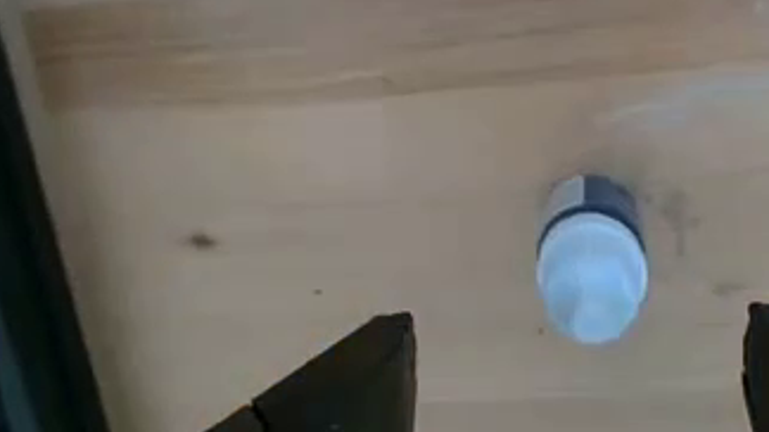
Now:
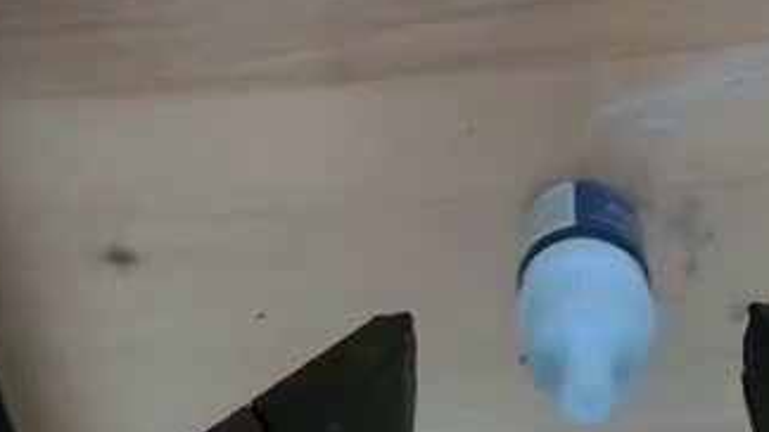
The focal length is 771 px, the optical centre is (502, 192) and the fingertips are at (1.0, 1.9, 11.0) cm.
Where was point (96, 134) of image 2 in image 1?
[189, 137]
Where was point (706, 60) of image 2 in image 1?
[690, 76]
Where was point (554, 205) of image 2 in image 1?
[567, 191]
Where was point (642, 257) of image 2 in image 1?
[640, 237]
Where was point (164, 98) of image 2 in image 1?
[248, 107]
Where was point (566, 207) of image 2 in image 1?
[576, 191]
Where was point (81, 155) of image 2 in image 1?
[177, 155]
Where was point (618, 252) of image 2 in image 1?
[617, 223]
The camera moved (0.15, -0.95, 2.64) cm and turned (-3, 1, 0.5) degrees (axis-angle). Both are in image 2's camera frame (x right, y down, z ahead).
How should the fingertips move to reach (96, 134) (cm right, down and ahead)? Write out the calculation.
Same point in image 1: (189, 137)
Lens distortion: small
Corrected for the turn = (189, 137) rotated by (3, -1, -0.5) degrees = (171, 99)
Parallax in x = 171 - 96 = 75 px
Pixels from centre = 171 - 502 = -331 px
Depth = (focal length * move right - pixels from centre * move ahead) / parallax = (771 * 0.15 - (-331) * 2.64) / 75 = (115.65 - (-873.84)) / 75 = 989.49 / 75 = 13.2 cm
Right of the camera = (x - centre x) * depth / focal length = (96 - 502) * 13.2 / 771 = -7.0 cm
Down from the camera = (y - centre y) * depth / focal length = (134 - 192) * 13.2 / 771 = -1.0 cm
Offset = (right, down, depth) - fingertips = (-7.0, -1.0, 13.2) - (1.0, 1.9, 11.0) = (-8.0, -2.9, 2.2) cm
Between the fingers? no
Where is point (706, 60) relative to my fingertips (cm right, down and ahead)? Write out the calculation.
Same point in image 1: (690, 76)
Lens distortion: small
Corrected for the turn = (690, 76) rotated by (3, -1, -0.5) degrees = (676, 33)
Parallax in x = 676 - 706 = -30 px
Pixels from centre = 676 - 502 = 174 px
Depth = (focal length * move right - pixels from centre * move ahead) / parallax = (771 * 0.15 - 174 * 2.64) / (-30) = (115.65 - 459.36) / (-30) = -343.71 / (-30) = 11.5 cm
Right of the camera = (x - centre x) * depth / focal length = (706 - 502) * 11.5 / 771 = 3.0 cm
Down from the camera = (y - centre y) * depth / focal length = (60 - 192) * 11.5 / 771 = -2.0 cm
Offset = (right, down, depth) - fingertips = (3.0, -2.0, 11.5) - (1.0, 1.9, 11.0) = (2.0, -3.9, 0.5) cm
Between the fingers? no
